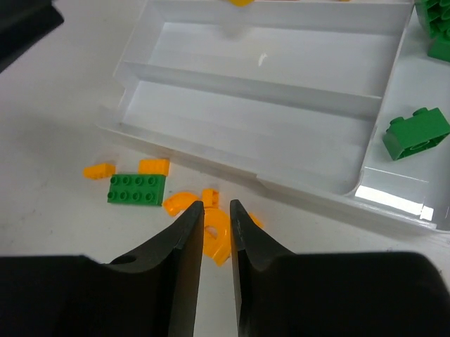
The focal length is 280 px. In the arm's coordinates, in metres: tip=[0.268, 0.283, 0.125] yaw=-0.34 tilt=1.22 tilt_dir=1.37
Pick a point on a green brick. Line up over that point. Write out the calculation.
Green brick: at (129, 189)
Going straight down, the gripper lands at: (261, 227)
Gap right in the image ≈ -0.136 m
Gap up in the image ≈ 0.044 m
Image right, in the arm's axes = (cos(yaw), sin(yaw)) = (cos(-0.34), sin(-0.34)) = (0.943, -0.333)
Image up, in the arm's axes = (-sin(yaw), cos(yaw)) = (0.333, 0.943)
Move = gap right × image right + gap up × image up = -0.136 × (0.943, -0.333) + 0.044 × (0.333, 0.943) = (-0.114, 0.087) m
New position = tip + move = (0.268, 0.283) + (-0.114, 0.087) = (0.154, 0.370) m
Length of the move = √((-0.114)² + 0.087²) = 0.143 m
Already lined up (within 0.02 m)? 0.143 ≥ 0.02, so no
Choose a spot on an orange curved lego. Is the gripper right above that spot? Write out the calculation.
Orange curved lego: at (178, 203)
Going straight down, the gripper lands at: (261, 227)
Gap right in the image ≈ -0.078 m
Gap up in the image ≈ 0.026 m
Image right, in the arm's axes = (cos(yaw), sin(yaw)) = (cos(-0.34), sin(-0.34)) = (0.943, -0.333)
Image up, in the arm's axes = (-sin(yaw), cos(yaw)) = (0.333, 0.943)
Move = gap right × image right + gap up × image up = -0.078 × (0.943, -0.333) + 0.026 × (0.333, 0.943) = (-0.065, 0.050) m
New position = tip + move = (0.268, 0.283) + (-0.065, 0.050) = (0.203, 0.333) m
Length of the move = √((-0.065)² + 0.050²) = 0.082 m
Lined up (within 0.02 m)? 0.082 ≥ 0.02, so no
